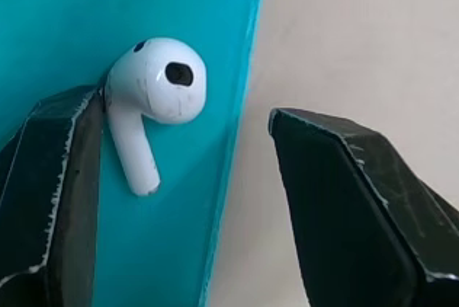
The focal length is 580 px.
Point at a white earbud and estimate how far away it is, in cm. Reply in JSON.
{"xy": [157, 82], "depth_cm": 9.1}
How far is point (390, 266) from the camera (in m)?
0.065
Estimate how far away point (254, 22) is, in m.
0.105
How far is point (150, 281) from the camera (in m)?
0.112
